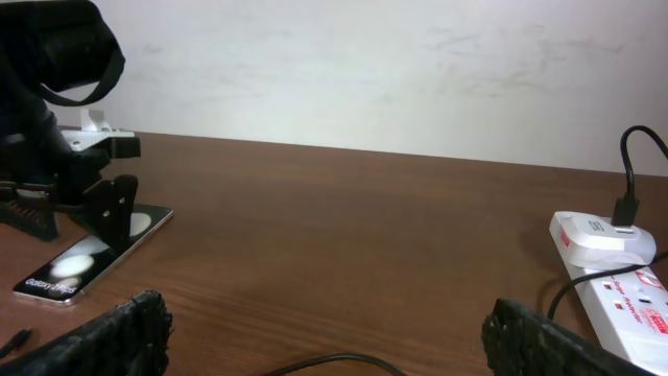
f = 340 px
**Question:** If you measured straight from pixel (442, 126) to pixel (458, 360) with a ruler, what would you get?
**Answer:** 40.8 centimetres.

**Question:** Say whether pixel (137, 314) is located less than 3.6 centimetres from the camera that shot this.
**Answer:** No.

**Question:** Depth to pixel (23, 245), please.
**Answer:** 39.8 centimetres.

**Question:** Find the distance between pixel (337, 150) and the camera.
**Answer:** 63.6 centimetres.

**Question:** nearer the camera? pixel (458, 360) or pixel (362, 126)
**Answer:** Pixel (458, 360).

**Question:** How far is pixel (442, 126) from me, looking through this camera?
**Answer:** 58.1 centimetres.

**Question:** From this vantage point, how far off is pixel (566, 235)?
**Answer:** 32.3 centimetres.

